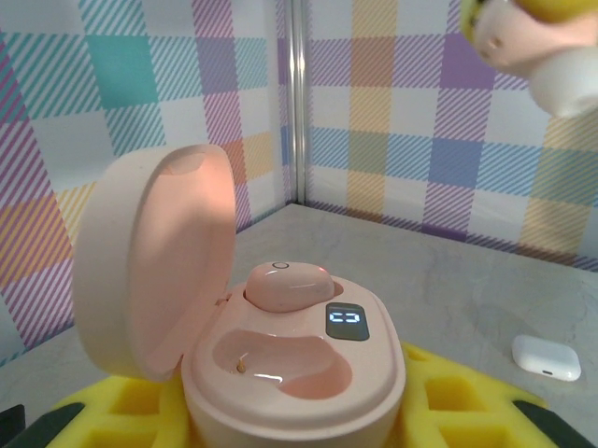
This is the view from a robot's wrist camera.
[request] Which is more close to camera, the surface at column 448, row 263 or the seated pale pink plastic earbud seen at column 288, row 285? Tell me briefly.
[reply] The closer one is the seated pale pink plastic earbud seen at column 288, row 285.
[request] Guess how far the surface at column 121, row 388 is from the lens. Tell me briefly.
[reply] About 6.4cm from the camera.
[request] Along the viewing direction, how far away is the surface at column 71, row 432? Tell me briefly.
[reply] Maybe 5.3cm.
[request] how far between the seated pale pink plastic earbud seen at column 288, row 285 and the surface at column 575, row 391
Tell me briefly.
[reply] ~42.1cm
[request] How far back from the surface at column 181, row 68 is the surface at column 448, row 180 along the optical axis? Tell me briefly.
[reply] Around 14.0cm, I think.
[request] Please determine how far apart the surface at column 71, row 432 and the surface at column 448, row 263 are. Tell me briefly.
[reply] ~60.1cm
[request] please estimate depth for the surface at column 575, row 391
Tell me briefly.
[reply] That's 35.9cm.
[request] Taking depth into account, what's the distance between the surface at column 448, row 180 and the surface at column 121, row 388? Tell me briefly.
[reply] About 72.8cm apart.
